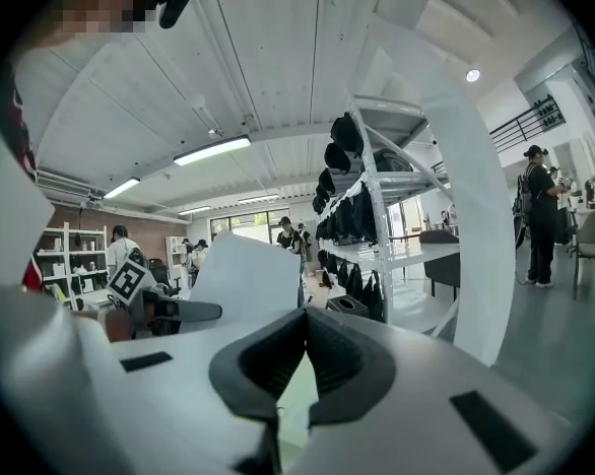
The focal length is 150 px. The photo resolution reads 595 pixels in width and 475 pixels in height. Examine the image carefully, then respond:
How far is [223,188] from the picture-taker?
3870mm

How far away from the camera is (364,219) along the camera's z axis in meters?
0.62

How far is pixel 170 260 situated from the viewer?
418.3cm

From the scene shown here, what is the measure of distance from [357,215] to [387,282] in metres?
0.32

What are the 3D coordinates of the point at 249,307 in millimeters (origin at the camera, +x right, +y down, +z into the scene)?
(-87, 124, 256)

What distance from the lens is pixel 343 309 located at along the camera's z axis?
0.61 m

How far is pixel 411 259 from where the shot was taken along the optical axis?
578 mm

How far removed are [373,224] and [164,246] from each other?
5.79 metres

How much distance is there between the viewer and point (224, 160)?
265.2 centimetres

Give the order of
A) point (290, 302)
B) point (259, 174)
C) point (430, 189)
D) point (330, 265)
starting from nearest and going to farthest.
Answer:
point (290, 302), point (430, 189), point (330, 265), point (259, 174)

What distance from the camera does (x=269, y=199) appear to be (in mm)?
4438

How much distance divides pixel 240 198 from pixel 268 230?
4.079 ft

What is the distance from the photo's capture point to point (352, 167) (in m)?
0.97

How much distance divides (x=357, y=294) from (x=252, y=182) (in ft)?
12.65

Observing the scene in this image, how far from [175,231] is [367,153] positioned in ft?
19.00

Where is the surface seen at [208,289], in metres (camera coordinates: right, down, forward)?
(-0.166, 0.098, 0.259)

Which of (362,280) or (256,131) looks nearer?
(362,280)

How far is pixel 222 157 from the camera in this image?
99.64 inches

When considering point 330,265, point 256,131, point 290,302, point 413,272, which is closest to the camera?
point 290,302

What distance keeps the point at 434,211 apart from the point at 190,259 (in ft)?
27.82

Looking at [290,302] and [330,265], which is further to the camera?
[330,265]

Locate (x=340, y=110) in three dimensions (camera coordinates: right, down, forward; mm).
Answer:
(576, -1766, 1684)

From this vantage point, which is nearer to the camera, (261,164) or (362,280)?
(362,280)
